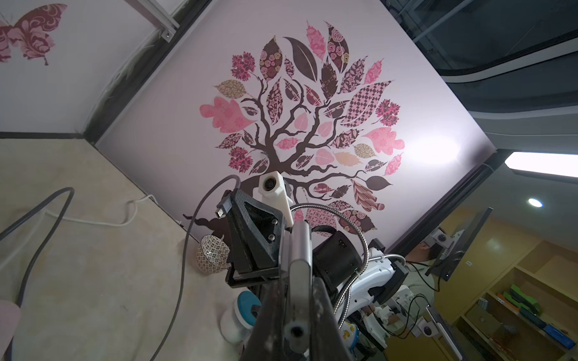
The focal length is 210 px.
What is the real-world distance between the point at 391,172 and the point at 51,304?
87.0 centimetres

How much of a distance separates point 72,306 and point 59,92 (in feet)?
1.707

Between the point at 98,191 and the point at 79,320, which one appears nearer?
the point at 79,320

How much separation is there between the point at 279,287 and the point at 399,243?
835 millimetres

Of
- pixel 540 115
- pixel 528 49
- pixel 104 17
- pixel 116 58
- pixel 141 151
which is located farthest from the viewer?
pixel 540 115

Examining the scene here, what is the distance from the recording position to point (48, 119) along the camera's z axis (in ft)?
1.914

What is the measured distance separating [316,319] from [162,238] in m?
0.653

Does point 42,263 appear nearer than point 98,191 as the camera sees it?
Yes

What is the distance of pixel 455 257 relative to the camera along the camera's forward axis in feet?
1.896

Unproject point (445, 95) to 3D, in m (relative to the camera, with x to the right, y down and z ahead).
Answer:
(0.528, -0.269, 0.701)

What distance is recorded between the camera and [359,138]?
28.69 inches

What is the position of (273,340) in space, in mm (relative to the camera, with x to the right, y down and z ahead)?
(-5, 46, 67)

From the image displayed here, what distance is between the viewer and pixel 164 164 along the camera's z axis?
0.731 m

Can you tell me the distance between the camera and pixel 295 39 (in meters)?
0.674

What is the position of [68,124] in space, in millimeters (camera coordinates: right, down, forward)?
(-676, -160, 648)

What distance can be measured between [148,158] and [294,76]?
0.561 meters

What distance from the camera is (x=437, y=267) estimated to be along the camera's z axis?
62.7 cm

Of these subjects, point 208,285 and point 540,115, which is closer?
point 208,285

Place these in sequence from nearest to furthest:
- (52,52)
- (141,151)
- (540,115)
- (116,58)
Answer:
(52,52) → (116,58) → (141,151) → (540,115)

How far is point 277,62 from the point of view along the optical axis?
2.245 feet

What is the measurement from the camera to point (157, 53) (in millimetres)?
660

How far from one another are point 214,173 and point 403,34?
2.494 feet

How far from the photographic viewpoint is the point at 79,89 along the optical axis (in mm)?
596
